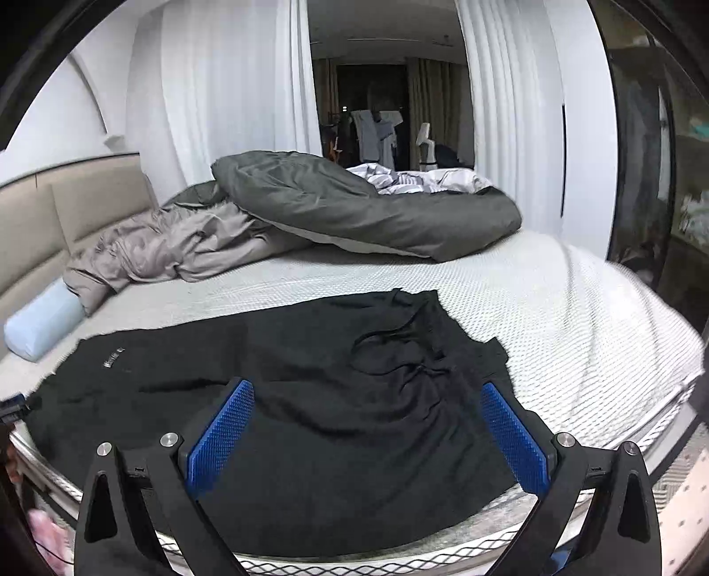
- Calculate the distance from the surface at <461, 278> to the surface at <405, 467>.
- approximately 0.462 m
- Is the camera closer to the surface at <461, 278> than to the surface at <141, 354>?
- no
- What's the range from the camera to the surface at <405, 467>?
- approximately 0.194 m
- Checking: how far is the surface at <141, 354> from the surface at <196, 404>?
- approximately 0.229 m
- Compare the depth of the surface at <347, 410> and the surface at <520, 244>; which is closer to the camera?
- the surface at <347, 410>
